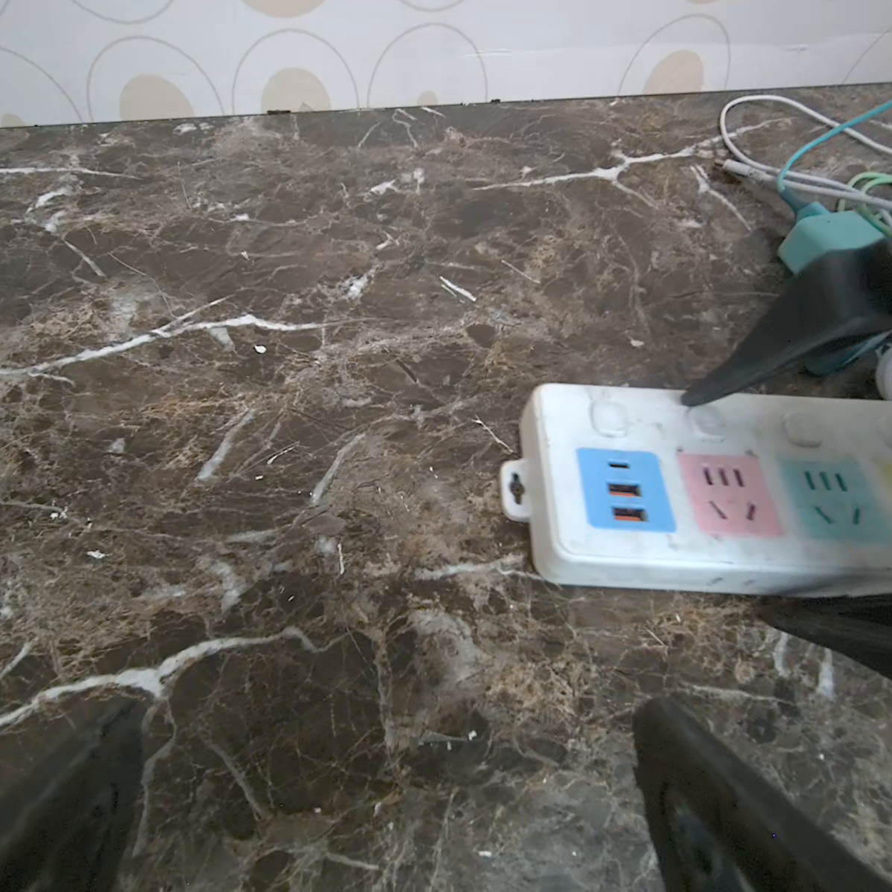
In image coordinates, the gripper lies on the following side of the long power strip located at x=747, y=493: left.
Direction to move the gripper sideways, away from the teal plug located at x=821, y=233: left.
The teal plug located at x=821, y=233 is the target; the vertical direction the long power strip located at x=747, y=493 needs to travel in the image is up.
